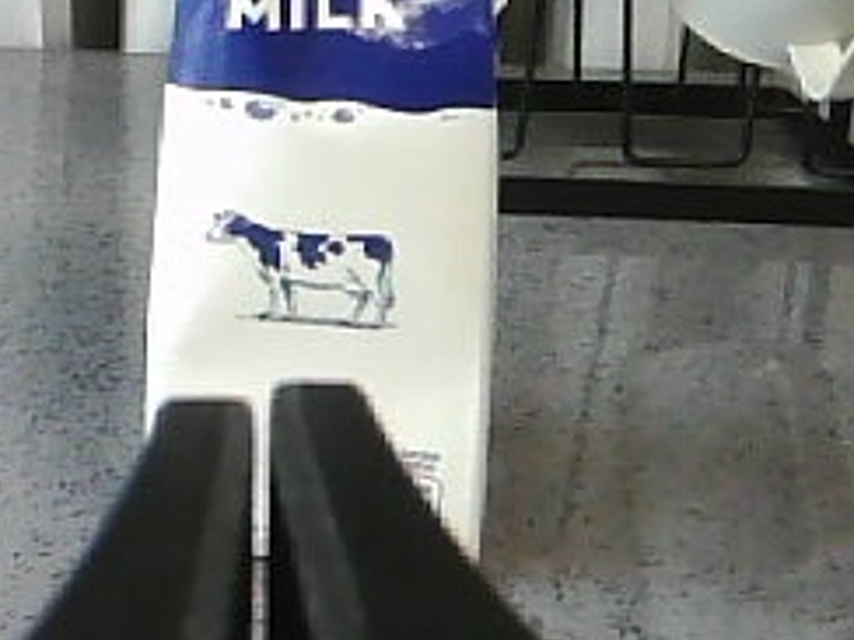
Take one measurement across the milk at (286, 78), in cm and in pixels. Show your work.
Actual size ≈ 6.4 cm
Endpoints: (170, 72), (495, 89)
Apparent size = sqrt((495 - 170)^2 + (89 - 72)^2) = 325 px
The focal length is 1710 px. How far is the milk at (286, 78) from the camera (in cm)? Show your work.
Distance = focal length * actual size / apparent size = 1710 * 6.4 / 325 = 33.7 cm
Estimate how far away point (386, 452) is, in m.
0.106
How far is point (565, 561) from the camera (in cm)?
38.1
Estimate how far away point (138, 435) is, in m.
0.426
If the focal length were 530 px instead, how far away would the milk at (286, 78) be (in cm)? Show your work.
Distance = focal length * actual size / apparent size = 530 * 6.4 / 325 = 10.4 cm
